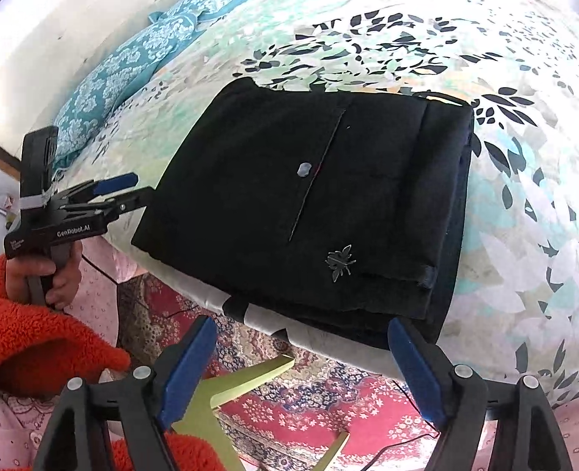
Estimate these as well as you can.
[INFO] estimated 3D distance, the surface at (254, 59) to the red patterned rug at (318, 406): 78.8 cm
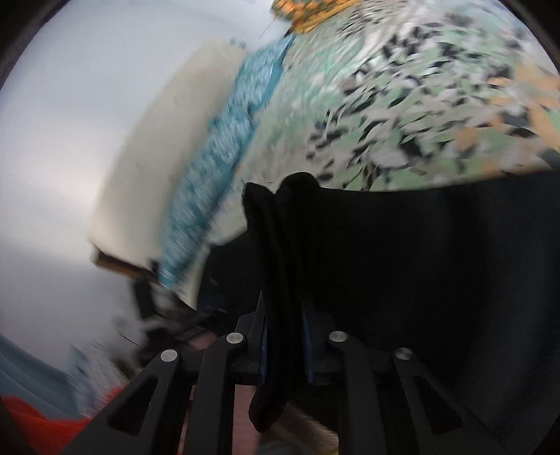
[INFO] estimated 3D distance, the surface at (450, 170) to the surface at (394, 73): 22.0 cm
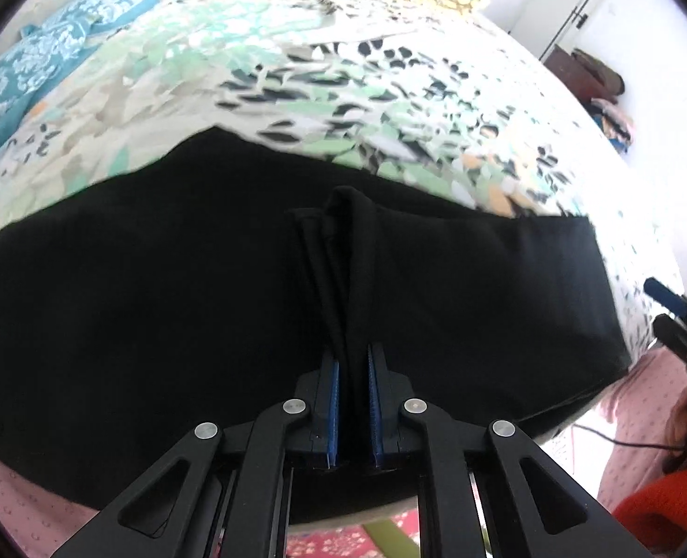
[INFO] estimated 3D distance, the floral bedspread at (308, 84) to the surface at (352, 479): 37.2 cm
